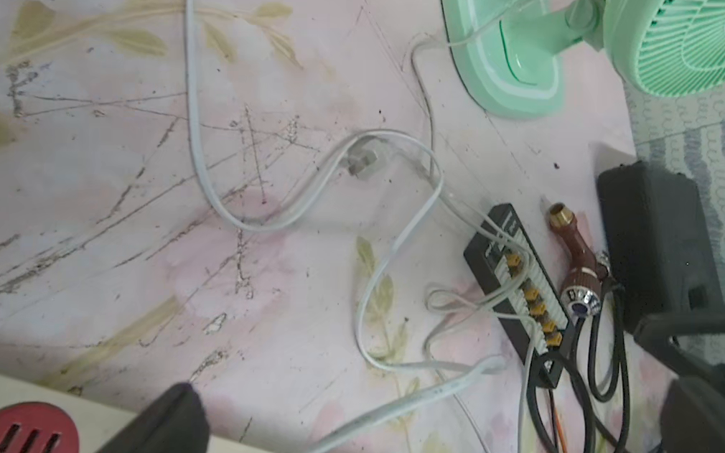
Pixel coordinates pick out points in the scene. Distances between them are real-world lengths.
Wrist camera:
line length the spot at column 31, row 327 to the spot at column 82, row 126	8 centimeters
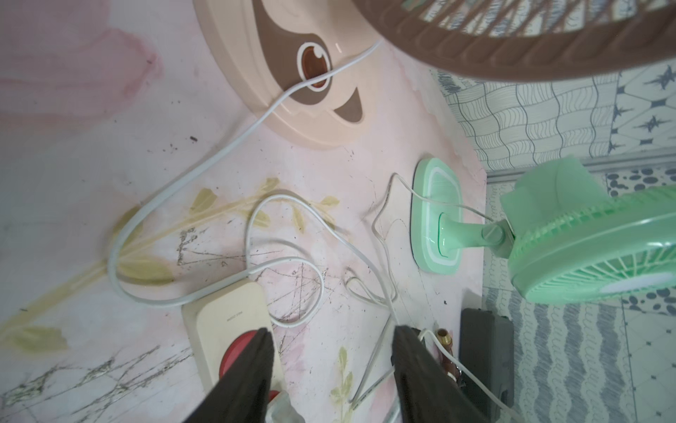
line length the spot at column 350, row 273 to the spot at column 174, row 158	20 centimeters
